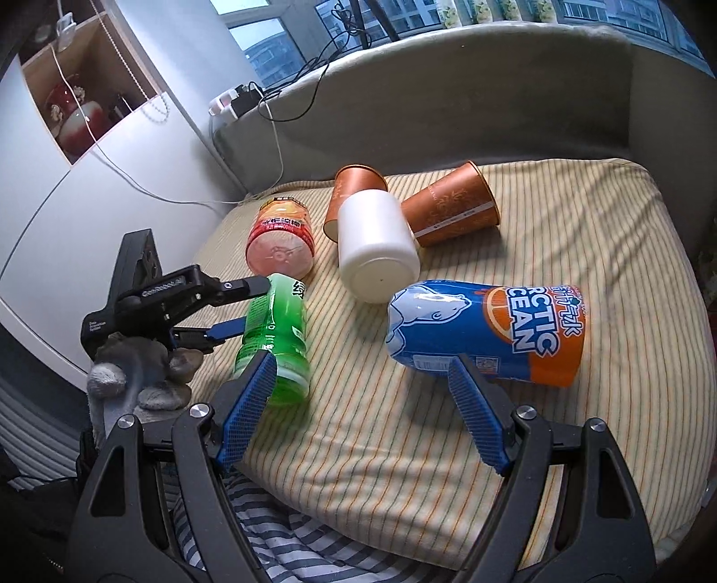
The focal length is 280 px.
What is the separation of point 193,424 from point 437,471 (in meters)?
0.152

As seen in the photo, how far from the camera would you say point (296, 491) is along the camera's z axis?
172 millimetres

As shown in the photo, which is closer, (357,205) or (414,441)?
(414,441)

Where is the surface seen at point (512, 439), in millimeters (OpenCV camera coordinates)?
(45, 46, 63)

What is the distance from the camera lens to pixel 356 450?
7.05 inches

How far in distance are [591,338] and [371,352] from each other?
0.597ft

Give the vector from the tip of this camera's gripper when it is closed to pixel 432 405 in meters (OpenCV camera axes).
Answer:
(0.050, 0.051, 0.051)

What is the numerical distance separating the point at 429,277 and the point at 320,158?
351mm

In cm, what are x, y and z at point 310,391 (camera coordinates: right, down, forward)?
(-4.5, 9.5, 22.9)

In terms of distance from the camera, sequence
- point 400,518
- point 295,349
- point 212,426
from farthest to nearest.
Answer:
point 295,349 → point 400,518 → point 212,426

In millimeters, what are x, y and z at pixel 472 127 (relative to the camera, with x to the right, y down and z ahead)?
(166, -231, 339)

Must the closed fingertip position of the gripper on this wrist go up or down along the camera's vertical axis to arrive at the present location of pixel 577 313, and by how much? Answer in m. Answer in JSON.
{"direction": "up", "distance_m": 0.020}

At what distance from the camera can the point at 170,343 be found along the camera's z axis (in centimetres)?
20.2

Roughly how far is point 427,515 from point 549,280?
20.4 centimetres

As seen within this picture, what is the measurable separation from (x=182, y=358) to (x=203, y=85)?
0.722 meters

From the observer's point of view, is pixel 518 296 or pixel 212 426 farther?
pixel 518 296

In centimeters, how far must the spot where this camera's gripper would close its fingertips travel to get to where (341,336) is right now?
12.7

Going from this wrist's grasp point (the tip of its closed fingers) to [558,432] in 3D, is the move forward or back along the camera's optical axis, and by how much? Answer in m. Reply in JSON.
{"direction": "back", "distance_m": 0.069}

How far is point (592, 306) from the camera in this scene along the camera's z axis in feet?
0.531

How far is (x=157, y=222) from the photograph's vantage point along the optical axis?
0.495 m

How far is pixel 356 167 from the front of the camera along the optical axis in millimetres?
320

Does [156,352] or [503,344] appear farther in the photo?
[156,352]

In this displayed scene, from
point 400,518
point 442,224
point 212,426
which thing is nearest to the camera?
point 212,426

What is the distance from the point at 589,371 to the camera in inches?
5.40

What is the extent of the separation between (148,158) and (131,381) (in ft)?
1.847

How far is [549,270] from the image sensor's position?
0.202 m

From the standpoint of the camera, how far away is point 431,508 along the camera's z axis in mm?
130
